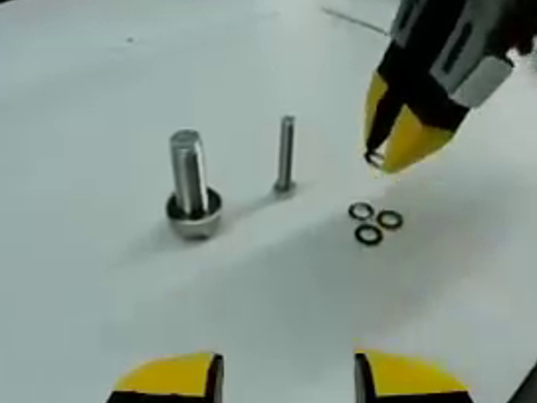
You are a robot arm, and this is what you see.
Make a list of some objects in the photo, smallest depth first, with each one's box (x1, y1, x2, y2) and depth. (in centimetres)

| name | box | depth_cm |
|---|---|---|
| thin silver bolt | [170, 129, 208, 218] | 24.3 |
| large silver bolt | [166, 131, 222, 240] | 25.7 |
| large silver bolt | [273, 115, 295, 195] | 29.8 |

